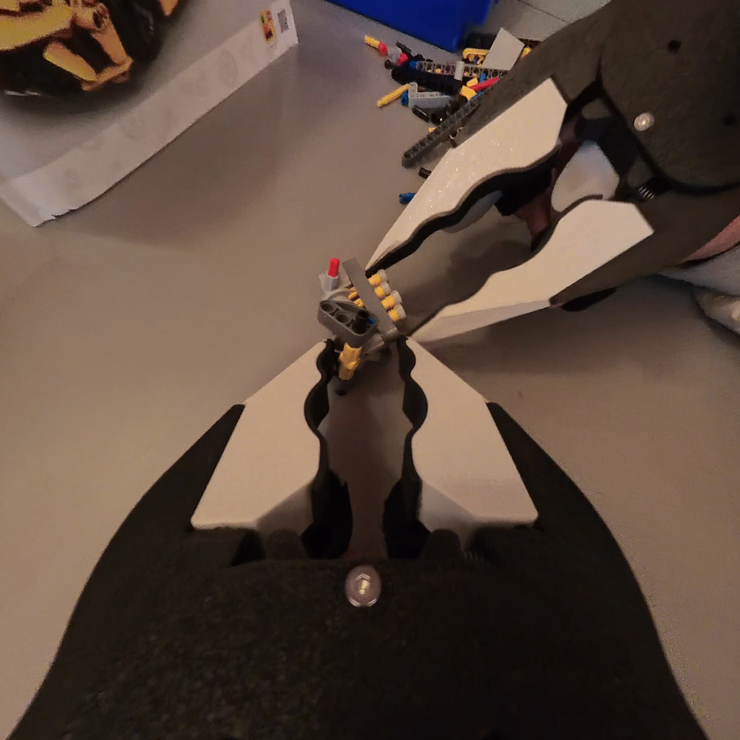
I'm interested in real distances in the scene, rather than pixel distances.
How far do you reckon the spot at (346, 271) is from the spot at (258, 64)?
24.2 cm
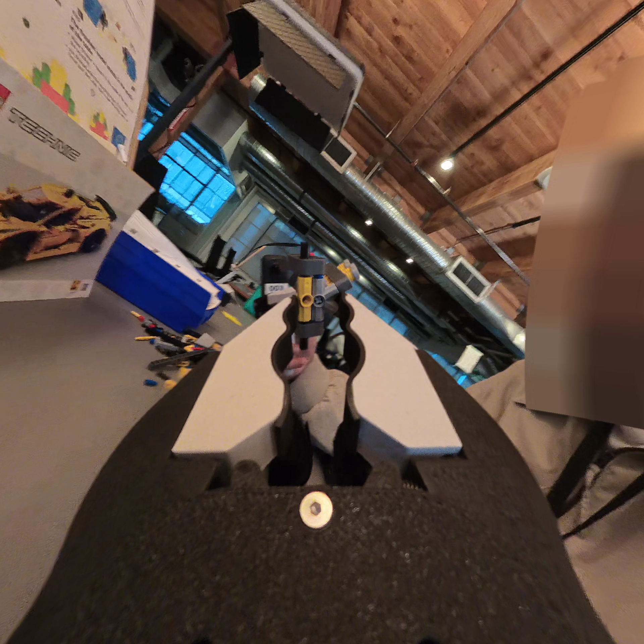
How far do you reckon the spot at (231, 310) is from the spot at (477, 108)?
306.2 cm
